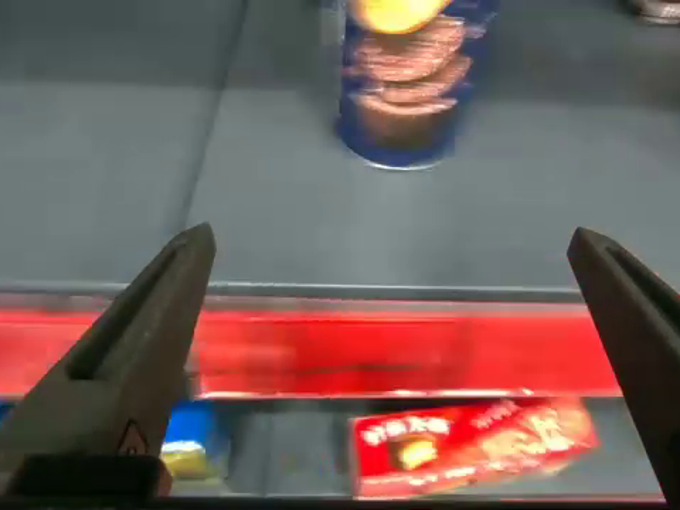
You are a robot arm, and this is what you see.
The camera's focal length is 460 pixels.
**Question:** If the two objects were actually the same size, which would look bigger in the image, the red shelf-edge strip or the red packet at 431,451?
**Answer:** The red shelf-edge strip.

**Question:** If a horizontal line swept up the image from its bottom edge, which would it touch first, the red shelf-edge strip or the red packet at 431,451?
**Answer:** The red packet.

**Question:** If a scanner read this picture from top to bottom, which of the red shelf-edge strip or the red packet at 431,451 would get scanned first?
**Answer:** The red shelf-edge strip.

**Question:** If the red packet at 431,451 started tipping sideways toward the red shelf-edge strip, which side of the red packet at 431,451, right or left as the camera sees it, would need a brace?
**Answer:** Left.

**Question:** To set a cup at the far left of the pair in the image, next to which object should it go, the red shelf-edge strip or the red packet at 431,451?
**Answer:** The red shelf-edge strip.

